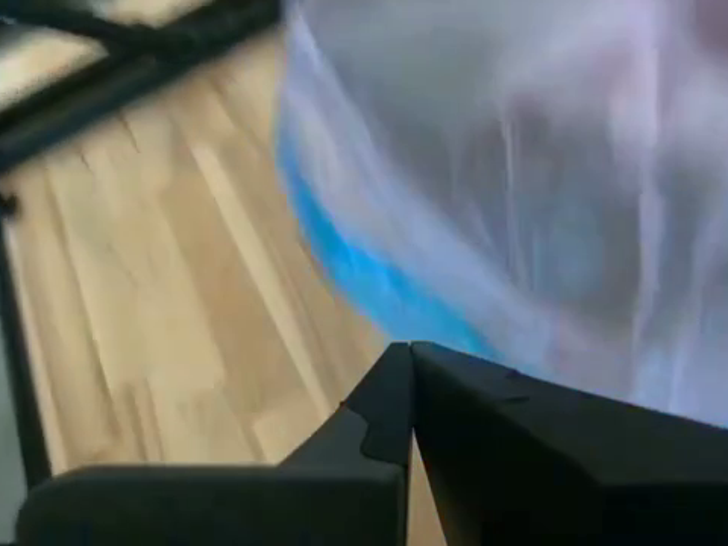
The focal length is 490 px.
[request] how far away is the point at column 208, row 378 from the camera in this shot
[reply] 35.3 cm.
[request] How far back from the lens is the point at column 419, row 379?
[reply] 8.4 cm.
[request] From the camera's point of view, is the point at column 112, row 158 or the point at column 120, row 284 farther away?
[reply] The point at column 112, row 158.
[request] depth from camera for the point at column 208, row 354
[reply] 36.1 cm.
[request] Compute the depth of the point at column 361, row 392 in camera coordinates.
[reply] 7.9 cm.
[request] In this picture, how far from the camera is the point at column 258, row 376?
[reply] 34.6 cm.
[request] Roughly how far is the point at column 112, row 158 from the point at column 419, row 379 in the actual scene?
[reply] 47.3 cm.
